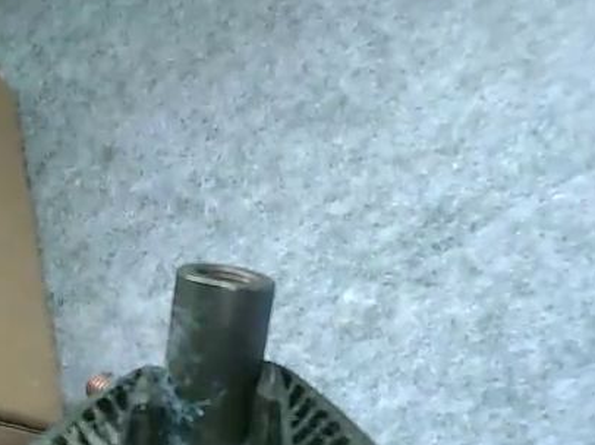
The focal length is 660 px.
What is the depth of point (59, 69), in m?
0.264
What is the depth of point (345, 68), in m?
0.210
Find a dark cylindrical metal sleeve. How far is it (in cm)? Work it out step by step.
Pixel: (220, 316)
Edges: (166, 361), (259, 375)
Apparent size = sqrt((259 - 166)^2 + (375 - 361)^2) = 94 px
Physical size ≈ 1.6 cm
Distance from the camera = focal length * physical size / apparent size = 660 * 1.6 / 94 = 11.2 cm
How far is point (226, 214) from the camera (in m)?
0.206
